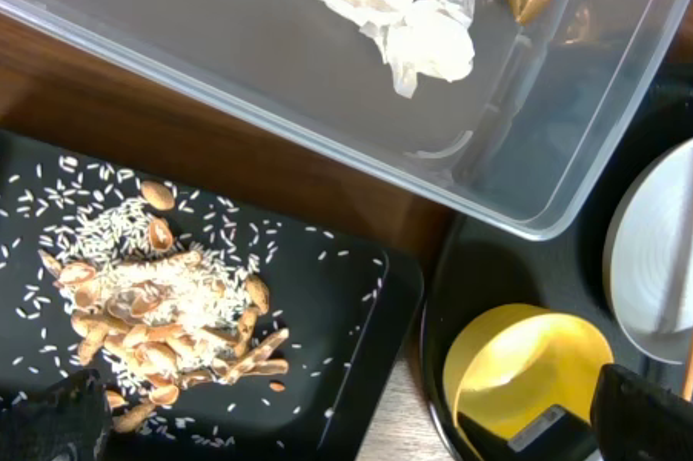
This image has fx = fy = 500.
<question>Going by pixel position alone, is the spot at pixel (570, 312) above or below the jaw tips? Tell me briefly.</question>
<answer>The spot at pixel (570, 312) appears above the jaw tips in the picture.</answer>
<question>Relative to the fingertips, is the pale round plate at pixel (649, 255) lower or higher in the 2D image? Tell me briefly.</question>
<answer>In the 2D image, the pale round plate at pixel (649, 255) appears higher than the fingertips.</answer>
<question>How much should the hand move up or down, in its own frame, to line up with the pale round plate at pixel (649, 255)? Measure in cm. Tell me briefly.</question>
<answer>The gripper should go 12.1 cm down.</answer>
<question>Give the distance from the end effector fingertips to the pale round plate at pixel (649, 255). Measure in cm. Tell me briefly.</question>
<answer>Close to 36.4 cm.</answer>
